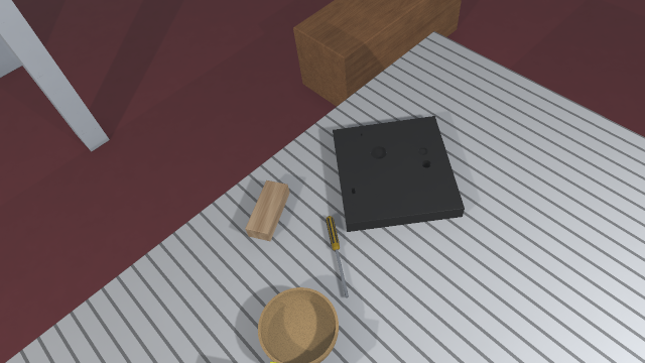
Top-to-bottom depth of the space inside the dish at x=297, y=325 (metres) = 0.03
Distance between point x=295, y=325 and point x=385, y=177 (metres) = 0.28
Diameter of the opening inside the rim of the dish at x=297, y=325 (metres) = 0.11
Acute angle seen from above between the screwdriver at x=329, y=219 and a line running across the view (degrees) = 80
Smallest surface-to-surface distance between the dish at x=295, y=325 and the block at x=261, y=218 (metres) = 0.11
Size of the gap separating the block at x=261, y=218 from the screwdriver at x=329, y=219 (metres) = 0.08
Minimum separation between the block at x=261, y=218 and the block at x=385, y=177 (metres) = 0.09
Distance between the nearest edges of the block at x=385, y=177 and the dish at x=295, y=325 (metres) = 0.12
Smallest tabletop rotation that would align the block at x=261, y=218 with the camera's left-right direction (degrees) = 73
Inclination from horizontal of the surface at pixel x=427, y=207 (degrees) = 1
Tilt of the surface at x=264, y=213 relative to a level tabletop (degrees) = 0
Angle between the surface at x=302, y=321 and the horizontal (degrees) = 0
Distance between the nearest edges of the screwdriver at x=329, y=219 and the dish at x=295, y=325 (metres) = 0.03
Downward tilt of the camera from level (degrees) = 54
